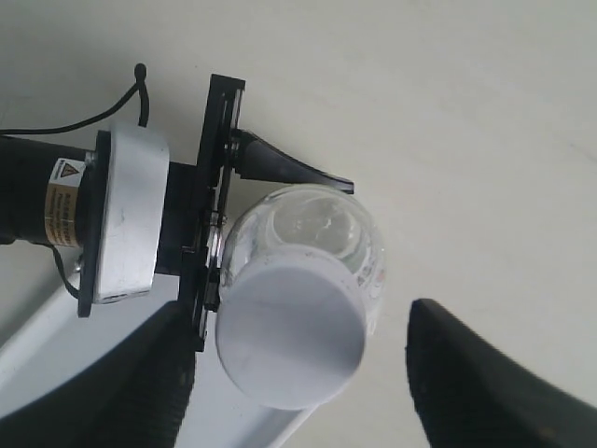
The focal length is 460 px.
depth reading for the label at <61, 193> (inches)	9.3
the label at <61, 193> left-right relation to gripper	left
